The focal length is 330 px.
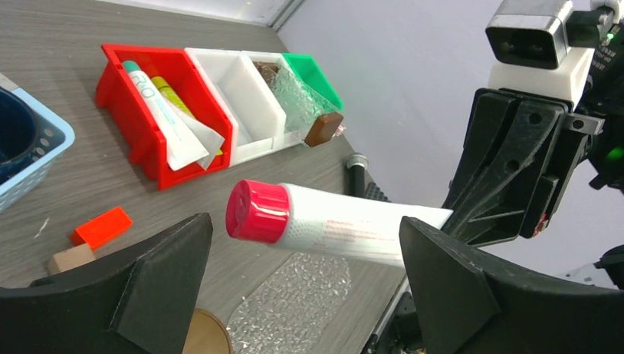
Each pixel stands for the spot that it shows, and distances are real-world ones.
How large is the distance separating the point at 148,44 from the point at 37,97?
217 millimetres

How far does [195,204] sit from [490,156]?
37.4cm

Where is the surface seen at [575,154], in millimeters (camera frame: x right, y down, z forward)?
(175, -15, 219)

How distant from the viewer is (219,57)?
0.546m

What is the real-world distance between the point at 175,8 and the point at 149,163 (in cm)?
40.3

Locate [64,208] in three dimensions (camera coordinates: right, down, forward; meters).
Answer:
(-0.265, 0.034, 0.349)

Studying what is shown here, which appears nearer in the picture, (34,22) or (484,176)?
(484,176)

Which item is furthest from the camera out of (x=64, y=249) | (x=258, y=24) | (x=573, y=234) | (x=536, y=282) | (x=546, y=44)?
(x=258, y=24)

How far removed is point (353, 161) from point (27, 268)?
607 mm

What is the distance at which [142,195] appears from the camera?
41.7 centimetres

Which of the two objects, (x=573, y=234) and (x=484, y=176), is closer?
(x=484, y=176)

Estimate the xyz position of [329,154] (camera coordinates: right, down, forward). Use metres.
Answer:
(0.040, -0.052, 0.775)

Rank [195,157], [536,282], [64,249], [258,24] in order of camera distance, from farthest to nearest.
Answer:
[258,24]
[195,157]
[64,249]
[536,282]

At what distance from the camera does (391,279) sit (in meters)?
0.696

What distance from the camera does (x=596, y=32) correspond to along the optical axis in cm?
19.1

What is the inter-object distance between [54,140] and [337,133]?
511mm

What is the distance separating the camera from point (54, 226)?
13.18 inches

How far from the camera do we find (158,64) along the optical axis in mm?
464

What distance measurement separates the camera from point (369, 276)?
0.652 meters

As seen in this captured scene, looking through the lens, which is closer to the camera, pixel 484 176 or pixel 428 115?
pixel 484 176

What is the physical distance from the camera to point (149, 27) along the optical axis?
1.888 feet

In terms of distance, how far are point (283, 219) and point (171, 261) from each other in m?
0.053

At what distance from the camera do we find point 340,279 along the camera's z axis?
590 mm
